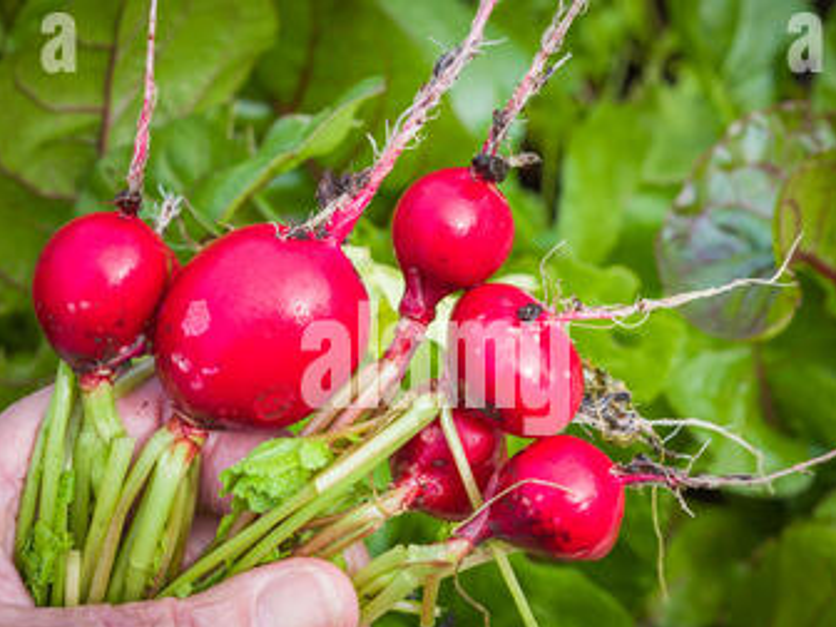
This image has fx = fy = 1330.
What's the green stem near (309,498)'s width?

0.5 centimeters

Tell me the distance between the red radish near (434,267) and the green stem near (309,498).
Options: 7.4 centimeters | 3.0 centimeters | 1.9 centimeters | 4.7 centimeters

4.7 centimeters

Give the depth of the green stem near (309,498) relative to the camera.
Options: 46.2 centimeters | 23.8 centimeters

23.8 centimeters

